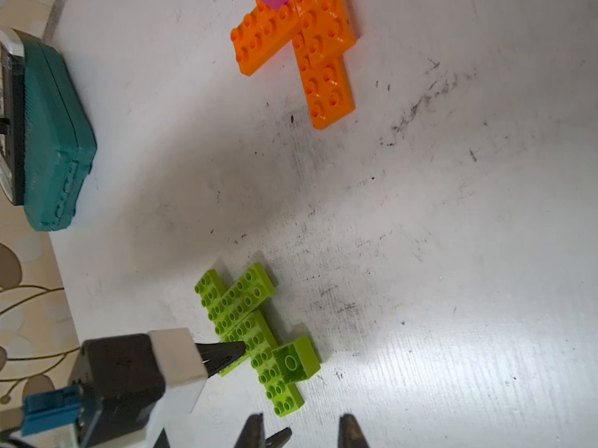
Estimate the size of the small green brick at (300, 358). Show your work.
Physical size: about 3.8 cm
Edges: (276, 369), (315, 353)
Size in the image = sqrt((315 - 276)^2 + (369 - 353)^2) = 42 px
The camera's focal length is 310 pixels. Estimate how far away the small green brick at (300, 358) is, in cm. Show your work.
Depth = focal length * physical size / size in the image = 310 * 3.8 / 42 = 28.0 cm
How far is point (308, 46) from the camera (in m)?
0.210
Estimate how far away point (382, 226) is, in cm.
22.0
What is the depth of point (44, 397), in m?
0.129
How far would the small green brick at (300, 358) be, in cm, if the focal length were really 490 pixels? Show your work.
Depth = focal length * physical size / size in the image = 490 * 3.8 / 42 = 44.3 cm
